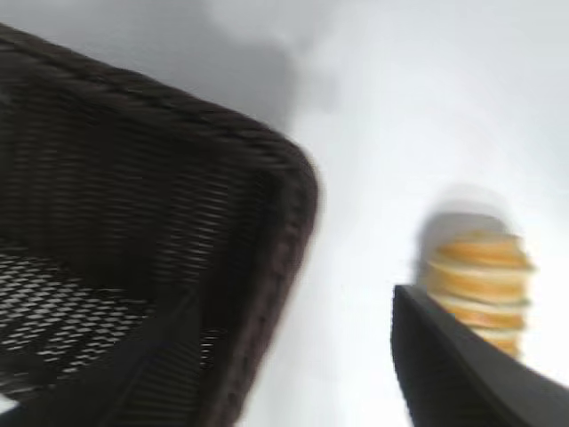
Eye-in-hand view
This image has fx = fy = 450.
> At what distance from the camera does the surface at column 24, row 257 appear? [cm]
31.0 centimeters
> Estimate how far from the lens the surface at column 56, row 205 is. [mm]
308 millimeters
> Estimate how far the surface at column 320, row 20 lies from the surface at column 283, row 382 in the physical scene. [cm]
25.4 centimeters
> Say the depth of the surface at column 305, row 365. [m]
0.329 meters
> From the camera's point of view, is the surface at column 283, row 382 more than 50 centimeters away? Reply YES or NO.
NO
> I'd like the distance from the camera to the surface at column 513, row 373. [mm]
78 millimeters
